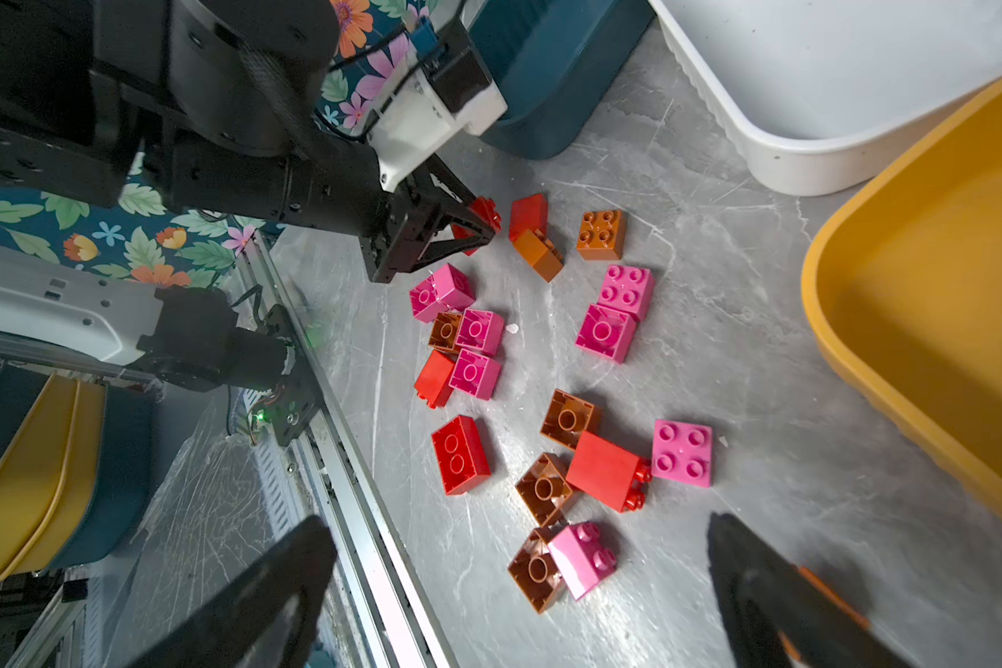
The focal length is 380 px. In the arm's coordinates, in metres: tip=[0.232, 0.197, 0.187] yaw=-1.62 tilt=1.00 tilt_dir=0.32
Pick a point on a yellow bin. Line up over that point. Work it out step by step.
Yellow bin: pixel (920, 262)
Going straight down, the gripper lands at: (657, 525)
Gap right in the picture ~ 0.157 m
Gap up in the picture ~ 0.122 m
Picture right, in the arm's axes = (cos(yaw), sin(yaw)) = (cos(-1.62), sin(-1.62)) = (-0.049, -0.999)
Picture up, in the arm's axes = (-sin(yaw), cos(yaw)) = (0.999, -0.049)
Move = gap right * picture right + gap up * picture up = 0.157 * (-0.049, -0.999) + 0.122 * (0.999, -0.049) = (0.114, -0.163) m
Goal = tip + move = (0.232, 0.197) + (0.114, -0.163) = (0.346, 0.034) m
Distance to move = sqrt(0.114**2 + (-0.163)**2) = 0.199 m
Lined up before moving (within 0.02 m)? 0.199 >= 0.02, so no
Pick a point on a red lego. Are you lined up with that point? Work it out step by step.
Red lego: pixel (607, 473)
Going straight down, the gripper lands at: (657, 525)
Gap right in the picture ~ -0.018 m
Gap up in the picture ~ 0.026 m
Picture right, in the arm's axes = (cos(yaw), sin(yaw)) = (cos(-1.62), sin(-1.62)) = (-0.049, -0.999)
Picture up, in the arm's axes = (-sin(yaw), cos(yaw)) = (0.999, -0.049)
Move = gap right * picture right + gap up * picture up = -0.018 * (-0.049, -0.999) + 0.026 * (0.999, -0.049) = (0.027, 0.017) m
Goal = tip + move = (0.232, 0.197) + (0.027, 0.017) = (0.259, 0.214) m
Distance to move = sqrt(0.027**2 + 0.017**2) = 0.032 m
Lined up (within 0.02 m)? 0.032 >= 0.02, so no
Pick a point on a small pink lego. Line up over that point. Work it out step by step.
Small pink lego: pixel (682, 442)
Going straight down, the gripper lands at: (657, 525)
Gap right in the picture ~ 0.024 m
Gap up in the picture ~ 0.041 m
Picture right, in the arm's axes = (cos(yaw), sin(yaw)) = (cos(-1.62), sin(-1.62)) = (-0.049, -0.999)
Picture up, in the arm's axes = (-sin(yaw), cos(yaw)) = (0.999, -0.049)
Move = gap right * picture right + gap up * picture up = 0.024 * (-0.049, -0.999) + 0.041 * (0.999, -0.049) = (0.040, -0.026) m
Goal = tip + move = (0.232, 0.197) + (0.040, -0.026) = (0.272, 0.171) m
Distance to move = sqrt(0.040**2 + (-0.026)**2) = 0.048 m
Lined up before moving (within 0.02 m)? 0.048 >= 0.02, so no
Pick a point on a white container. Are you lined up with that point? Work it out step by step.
White container: pixel (829, 74)
Going straight down, the gripper lands at: (657, 525)
Gap right in the picture ~ 0.157 m
Gap up in the picture ~ 0.265 m
Picture right, in the arm's axes = (cos(yaw), sin(yaw)) = (cos(-1.62), sin(-1.62)) = (-0.049, -0.999)
Picture up, in the arm's axes = (-sin(yaw), cos(yaw)) = (0.999, -0.049)
Move = gap right * picture right + gap up * picture up = 0.157 * (-0.049, -0.999) + 0.265 * (0.999, -0.049) = (0.257, -0.170) m
Goal = tip + move = (0.232, 0.197) + (0.257, -0.170) = (0.489, 0.027) m
Distance to move = sqrt(0.257**2 + (-0.170)**2) = 0.308 m
Lined up (within 0.02 m)? 0.308 >= 0.02, so no
